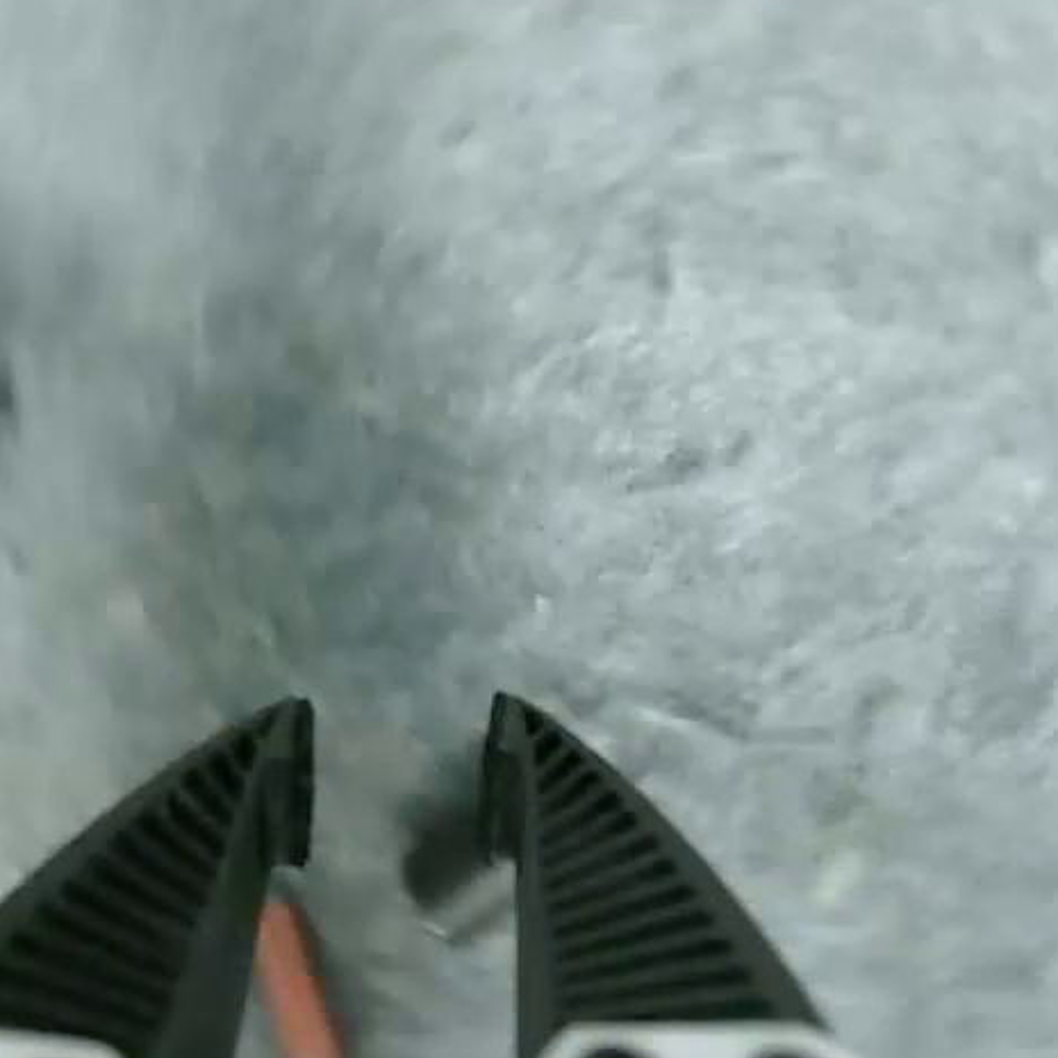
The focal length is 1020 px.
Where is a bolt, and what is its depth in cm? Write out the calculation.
Location: (449, 868)
Edges: (433, 789), (474, 938)
Span in the image = sqrt((474 - 433)^2 + (938 - 789)^2) = 155 px
Physical span: about 2.5 cm
Depth = focal length * physical span / span in the image = 1020 * 2.5 / 155 = 16.5 cm
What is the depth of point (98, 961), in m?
0.081
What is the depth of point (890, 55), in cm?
17.9
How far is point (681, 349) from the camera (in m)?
0.178
